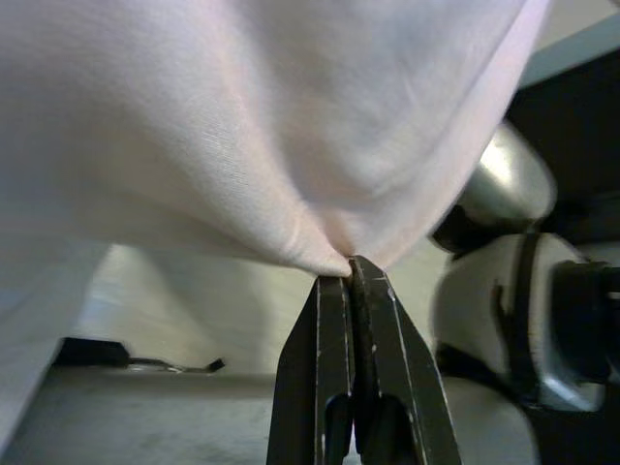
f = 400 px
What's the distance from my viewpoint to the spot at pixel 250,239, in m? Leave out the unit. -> 0.075
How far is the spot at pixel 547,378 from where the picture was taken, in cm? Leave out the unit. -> 19.1
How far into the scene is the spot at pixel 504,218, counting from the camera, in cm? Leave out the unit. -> 24.8
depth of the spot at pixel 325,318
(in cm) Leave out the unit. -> 7.7
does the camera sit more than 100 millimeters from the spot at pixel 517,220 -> yes
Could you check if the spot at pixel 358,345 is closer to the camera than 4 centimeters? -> no
